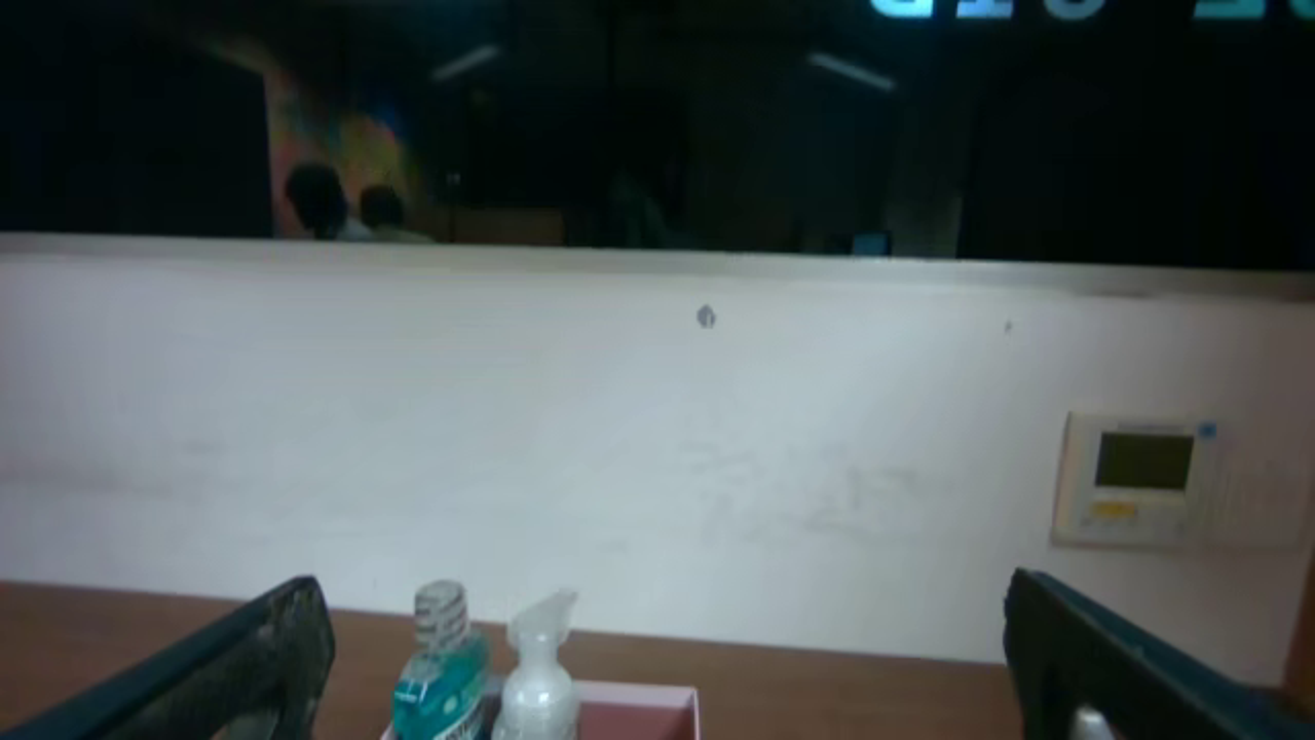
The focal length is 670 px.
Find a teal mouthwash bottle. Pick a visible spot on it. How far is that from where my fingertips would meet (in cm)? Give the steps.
Where the fingertips would meet: pixel (649, 612), depth ≈ 9.5 cm
Teal mouthwash bottle: pixel (440, 685), depth ≈ 39.3 cm
Ahead = object depth − fingertip depth = 39.3 − 9.5 = 29.8 cm
Right of the fingertips ≈ -12.5 cm
Down from the fingertips ≈ 15.4 cm
Total distance = √(ahead² + right² + down²) = √(29.8² + (-12.5)² + 15.4²) = 35.8 cm
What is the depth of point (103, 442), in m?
0.714
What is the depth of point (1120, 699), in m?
0.071
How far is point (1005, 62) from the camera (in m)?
0.575
